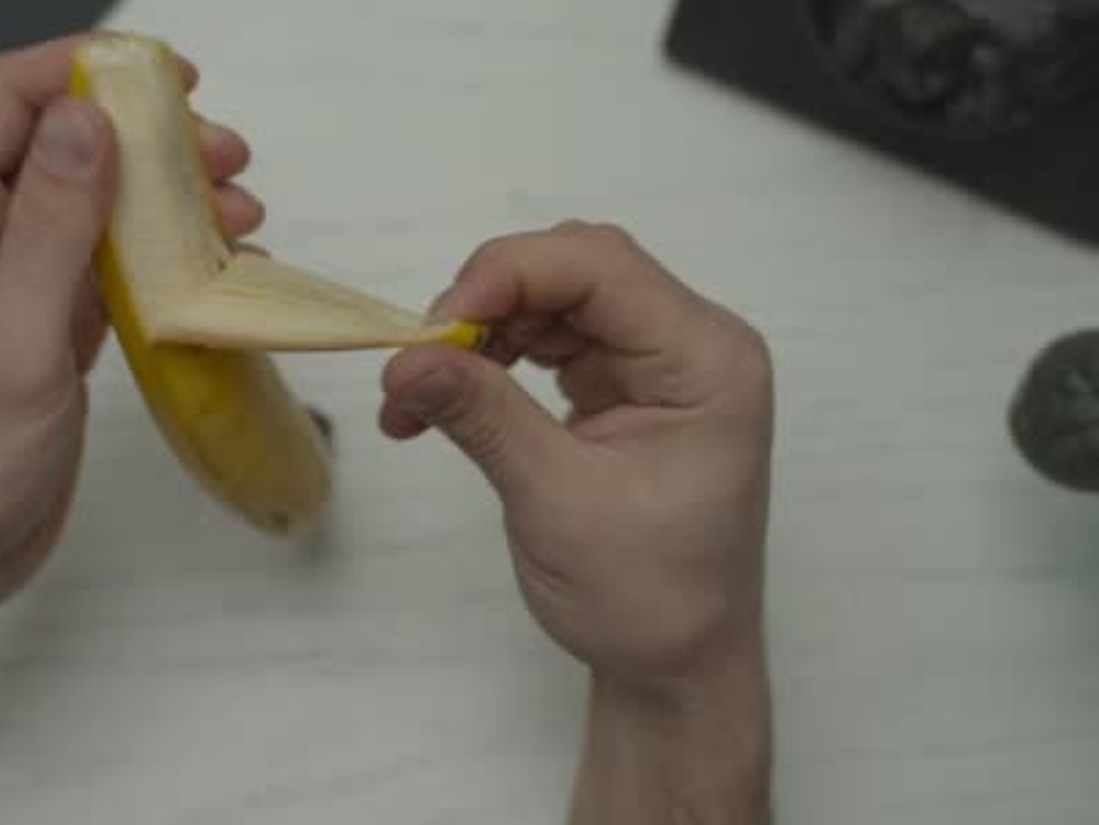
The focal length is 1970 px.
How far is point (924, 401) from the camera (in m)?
0.709
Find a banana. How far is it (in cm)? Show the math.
Position in the image: (215, 305)
Edges: (100, 37), (313, 519)
Span in the image = sqrt((313 - 100)^2 + (519 - 37)^2) = 527 px
Actual span: about 15.5 cm
Depth = focal length * actual span / span in the image = 1970 * 15.5 / 527 = 57.9 cm
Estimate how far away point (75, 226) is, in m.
0.562
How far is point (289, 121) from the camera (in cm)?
75.6
